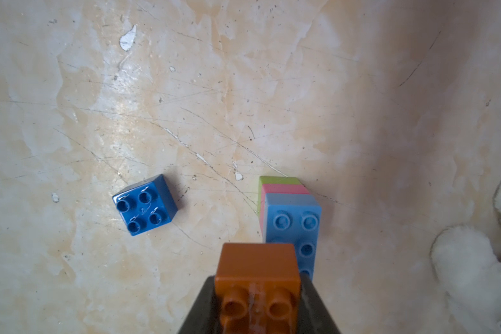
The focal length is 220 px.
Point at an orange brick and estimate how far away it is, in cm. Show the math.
Pixel: (258, 277)
Edges: (217, 295), (299, 296)
Size in the image = √((299 - 217)² + (296 - 295)²) = 82 px
True size ≈ 3.2 cm
Depth = focal length · true size / size in the image = 220 · 3.2 / 82 = 8.6 cm
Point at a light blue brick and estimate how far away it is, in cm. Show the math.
Pixel: (292, 213)
Edges: (262, 230), (317, 237)
Size in the image = √((317 - 262)² + (237 - 230)²) = 55 px
True size ≈ 3.3 cm
Depth = focal length · true size / size in the image = 220 · 3.3 / 55 = 13.2 cm
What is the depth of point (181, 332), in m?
0.065
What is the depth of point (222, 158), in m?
0.174
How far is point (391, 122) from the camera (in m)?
0.180
